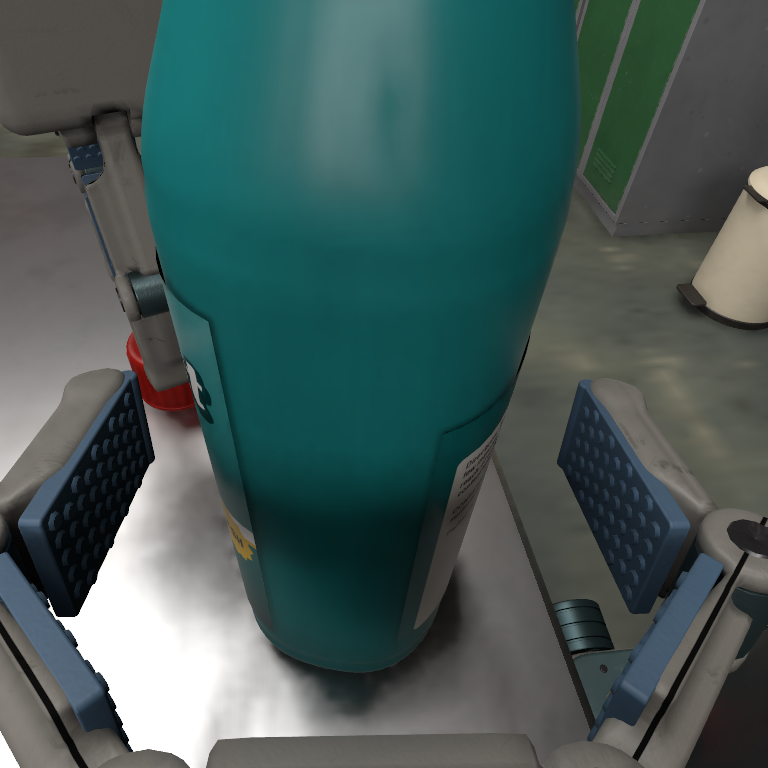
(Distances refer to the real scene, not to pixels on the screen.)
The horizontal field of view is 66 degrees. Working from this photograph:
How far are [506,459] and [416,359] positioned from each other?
125.0 cm

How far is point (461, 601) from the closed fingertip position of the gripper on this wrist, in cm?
11.1

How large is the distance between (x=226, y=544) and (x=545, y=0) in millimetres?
203

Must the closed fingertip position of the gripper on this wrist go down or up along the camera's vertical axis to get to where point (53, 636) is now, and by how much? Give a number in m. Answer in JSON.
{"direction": "down", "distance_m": 0.024}

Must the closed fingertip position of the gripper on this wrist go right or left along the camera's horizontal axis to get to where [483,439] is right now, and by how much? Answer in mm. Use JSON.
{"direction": "right", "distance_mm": 24}

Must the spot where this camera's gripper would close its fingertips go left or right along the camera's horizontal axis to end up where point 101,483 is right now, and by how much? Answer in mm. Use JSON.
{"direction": "left", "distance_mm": 48}

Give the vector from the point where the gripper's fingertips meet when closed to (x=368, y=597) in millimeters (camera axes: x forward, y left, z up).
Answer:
(9, -1, -45)

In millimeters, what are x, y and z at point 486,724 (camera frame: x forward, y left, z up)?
(188, -33, -109)

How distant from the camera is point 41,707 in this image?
0.067 metres

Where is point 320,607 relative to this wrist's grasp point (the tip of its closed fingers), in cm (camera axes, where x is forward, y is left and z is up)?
(1.7, 1.1, -5.1)

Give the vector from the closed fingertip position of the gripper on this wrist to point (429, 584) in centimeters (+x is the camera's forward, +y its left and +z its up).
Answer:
(1.6, -1.7, -4.4)

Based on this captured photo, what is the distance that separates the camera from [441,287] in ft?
0.248

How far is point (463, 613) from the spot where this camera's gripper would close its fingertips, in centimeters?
11.1

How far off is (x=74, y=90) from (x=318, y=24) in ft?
0.372

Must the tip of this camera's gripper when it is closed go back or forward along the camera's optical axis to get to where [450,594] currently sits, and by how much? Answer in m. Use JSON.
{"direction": "forward", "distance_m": 0.079}

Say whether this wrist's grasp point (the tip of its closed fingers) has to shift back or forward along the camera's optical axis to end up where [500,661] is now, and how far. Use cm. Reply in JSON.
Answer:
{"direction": "forward", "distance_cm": 6.5}

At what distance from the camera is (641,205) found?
1.847m

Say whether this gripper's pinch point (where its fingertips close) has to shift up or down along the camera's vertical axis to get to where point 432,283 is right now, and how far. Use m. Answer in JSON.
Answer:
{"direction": "up", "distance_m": 0.020}

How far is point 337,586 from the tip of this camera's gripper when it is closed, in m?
0.042

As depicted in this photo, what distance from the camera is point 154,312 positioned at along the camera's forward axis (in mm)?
185
